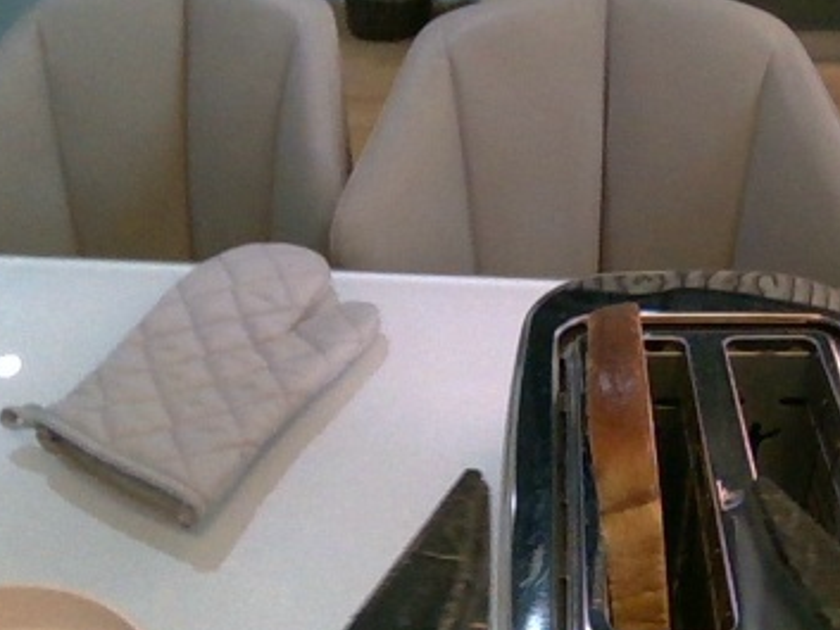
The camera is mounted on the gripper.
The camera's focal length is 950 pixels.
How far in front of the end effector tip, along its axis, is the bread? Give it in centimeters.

15.0 cm

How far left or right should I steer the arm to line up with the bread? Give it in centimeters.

Right: 1.8 cm

